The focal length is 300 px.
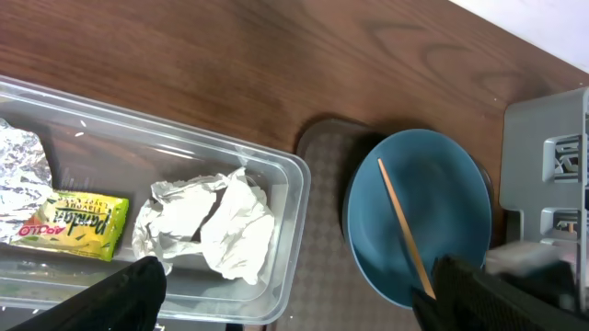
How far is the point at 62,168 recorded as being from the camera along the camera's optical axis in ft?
0.89

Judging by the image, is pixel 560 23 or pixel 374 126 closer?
pixel 374 126

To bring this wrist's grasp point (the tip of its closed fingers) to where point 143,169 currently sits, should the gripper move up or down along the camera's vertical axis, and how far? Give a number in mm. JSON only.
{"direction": "up", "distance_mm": 30}

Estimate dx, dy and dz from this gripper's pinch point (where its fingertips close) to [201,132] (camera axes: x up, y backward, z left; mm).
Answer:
(59, -129, 71)

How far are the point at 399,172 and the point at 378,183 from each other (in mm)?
35

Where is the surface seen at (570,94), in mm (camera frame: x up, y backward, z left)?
(96, -396, -365)

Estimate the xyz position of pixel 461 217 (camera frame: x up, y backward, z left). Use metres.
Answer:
(-0.067, -0.388, -0.215)

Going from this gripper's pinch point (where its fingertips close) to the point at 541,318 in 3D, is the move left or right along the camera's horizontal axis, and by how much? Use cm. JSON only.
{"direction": "right", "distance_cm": 4.8}

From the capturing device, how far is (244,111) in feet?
1.10

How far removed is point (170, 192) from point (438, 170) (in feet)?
1.07

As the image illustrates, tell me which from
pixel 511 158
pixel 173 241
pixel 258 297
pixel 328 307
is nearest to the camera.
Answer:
pixel 258 297

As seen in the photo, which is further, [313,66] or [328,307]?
[313,66]

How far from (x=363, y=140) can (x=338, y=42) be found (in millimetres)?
130

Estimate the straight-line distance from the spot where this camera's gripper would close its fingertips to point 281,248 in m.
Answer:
0.17

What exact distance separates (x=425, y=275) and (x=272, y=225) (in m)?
0.22

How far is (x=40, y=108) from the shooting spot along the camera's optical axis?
0.845ft

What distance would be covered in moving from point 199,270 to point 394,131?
11.46 inches

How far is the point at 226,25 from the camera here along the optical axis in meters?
0.34

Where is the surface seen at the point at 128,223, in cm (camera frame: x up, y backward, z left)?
(-5.5, -28.3, 16.1)

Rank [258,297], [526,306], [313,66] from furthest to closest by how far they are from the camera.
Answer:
[313,66] > [258,297] > [526,306]

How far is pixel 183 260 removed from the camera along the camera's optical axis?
0.29 meters

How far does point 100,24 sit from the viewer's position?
0.970 feet

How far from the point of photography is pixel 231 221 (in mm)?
284

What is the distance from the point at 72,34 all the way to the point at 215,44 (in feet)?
0.44

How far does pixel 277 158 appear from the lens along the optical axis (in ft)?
0.80

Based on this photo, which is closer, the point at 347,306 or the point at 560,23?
the point at 347,306

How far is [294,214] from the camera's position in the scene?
0.807ft
